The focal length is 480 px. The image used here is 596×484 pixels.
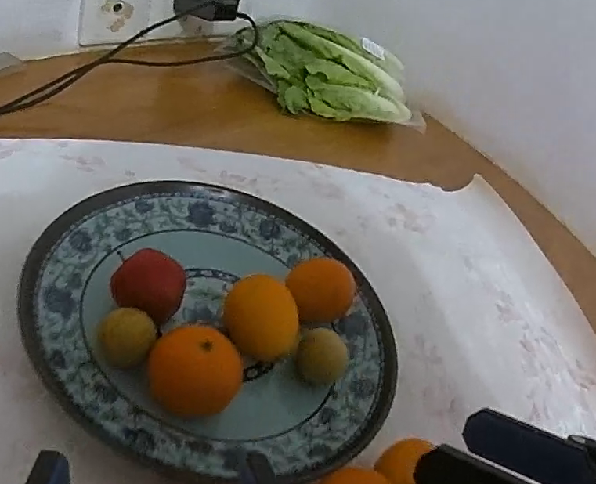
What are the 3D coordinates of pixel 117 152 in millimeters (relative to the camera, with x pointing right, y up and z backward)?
(-119, 65, -311)

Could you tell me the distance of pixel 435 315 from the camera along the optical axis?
0.973 ft

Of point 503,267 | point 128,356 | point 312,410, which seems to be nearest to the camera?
point 128,356

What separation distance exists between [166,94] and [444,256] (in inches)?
10.72

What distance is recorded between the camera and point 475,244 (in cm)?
39.4

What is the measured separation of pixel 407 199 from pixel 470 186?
0.406 ft

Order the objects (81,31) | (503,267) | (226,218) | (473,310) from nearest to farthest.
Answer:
(226,218) → (473,310) → (503,267) → (81,31)

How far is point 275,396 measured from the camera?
19.6 cm

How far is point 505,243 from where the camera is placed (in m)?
0.422

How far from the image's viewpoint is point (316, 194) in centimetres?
35.1

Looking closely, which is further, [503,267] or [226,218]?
[503,267]

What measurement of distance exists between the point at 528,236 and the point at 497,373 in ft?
0.640

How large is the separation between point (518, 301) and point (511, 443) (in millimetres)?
220

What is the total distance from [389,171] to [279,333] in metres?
0.299

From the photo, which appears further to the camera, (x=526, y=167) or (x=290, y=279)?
(x=526, y=167)

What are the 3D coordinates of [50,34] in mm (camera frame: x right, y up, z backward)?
(-225, 221, -407)

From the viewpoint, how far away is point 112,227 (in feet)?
0.754

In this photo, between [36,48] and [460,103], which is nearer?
[36,48]

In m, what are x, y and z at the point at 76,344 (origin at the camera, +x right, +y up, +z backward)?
(-0.087, -0.040, -0.172)

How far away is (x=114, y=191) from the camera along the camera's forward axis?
0.238 meters

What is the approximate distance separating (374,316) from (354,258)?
6.8 cm

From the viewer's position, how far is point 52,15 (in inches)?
15.58

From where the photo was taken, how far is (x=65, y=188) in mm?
261
